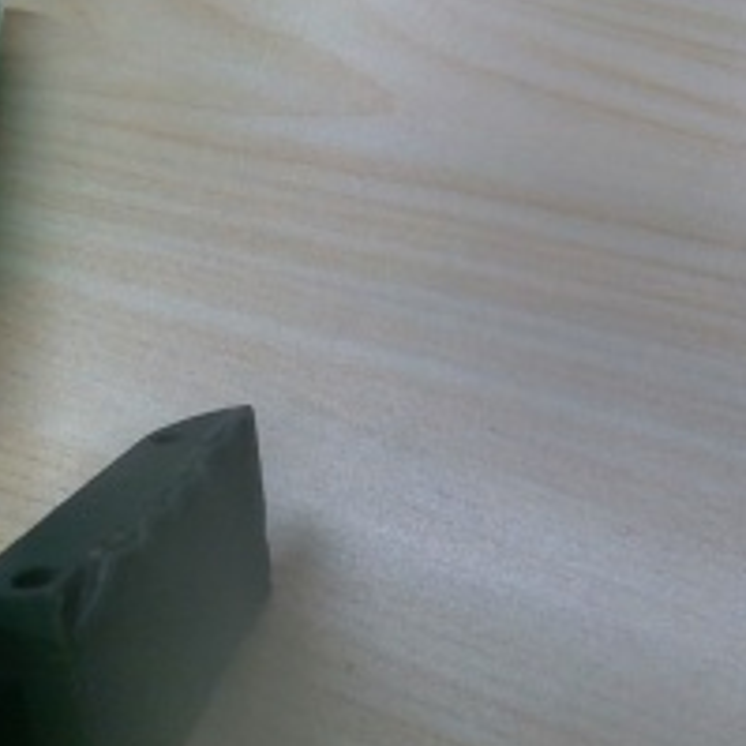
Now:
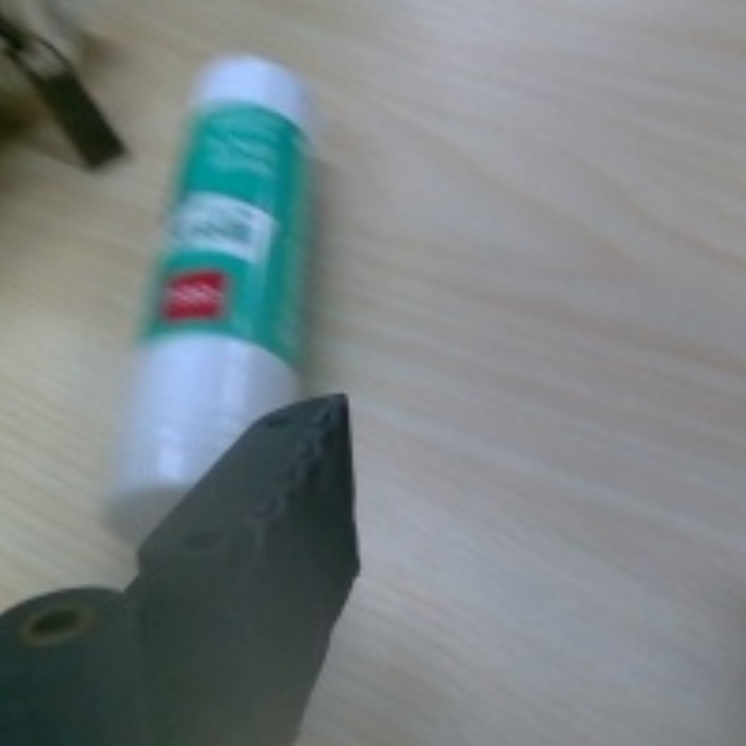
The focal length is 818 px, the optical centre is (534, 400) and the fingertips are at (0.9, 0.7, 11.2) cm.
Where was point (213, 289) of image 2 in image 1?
out of view
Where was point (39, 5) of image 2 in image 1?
out of view
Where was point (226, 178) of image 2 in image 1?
out of view
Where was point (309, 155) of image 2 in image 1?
out of view
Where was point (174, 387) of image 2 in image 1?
out of view
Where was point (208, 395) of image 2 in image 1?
out of view
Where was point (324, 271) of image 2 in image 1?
[12, 131]
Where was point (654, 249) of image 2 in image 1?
[421, 78]
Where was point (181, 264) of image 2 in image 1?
out of view
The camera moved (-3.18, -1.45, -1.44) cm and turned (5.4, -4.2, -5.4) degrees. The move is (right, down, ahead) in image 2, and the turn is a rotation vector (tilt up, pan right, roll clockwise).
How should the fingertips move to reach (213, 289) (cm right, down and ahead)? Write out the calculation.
Same point in image 1: out of view, so can't triangulate
Estimated depth ≈ 13.0 cm
Right of the camera = (x − centre x) × depth ÷ focal length = (213 − 534) × 13.0 ÷ 818 = -5.1 cm
Down from the camera = (y − centre y) × depth ÷ focal length = (289 − 400) × 13.0 ÷ 818 = -1.8 cm
Offset = (right, down, depth) − fingertips = (-5.1, -1.8, 13.0) − (0.9, 0.7, 11.2) = (-6.0, -2.5, 1.8) cm
Would the fingertips close on that exact spot? no
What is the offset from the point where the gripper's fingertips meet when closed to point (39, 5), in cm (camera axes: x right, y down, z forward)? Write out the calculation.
Same point in image 1: out of view, so can't triangulate
Estimated depth ≈ 17.7 cm
Right of the camera = (x − centre x) × depth ÷ focal length = (39 − 534) × 17.7 ÷ 818 = -10.7 cm
Down from the camera = (y − centre y) × depth ÷ focal length = (5 − 400) × 17.7 ÷ 818 = -8.5 cm
Offset = (right, down, depth) − fingertips = (-10.7, -8.5, 17.7) − (0.9, 0.7, 11.2) = (-11.6, -9.2, 6.5) cm
Would the fingertips close on that exact spot? no
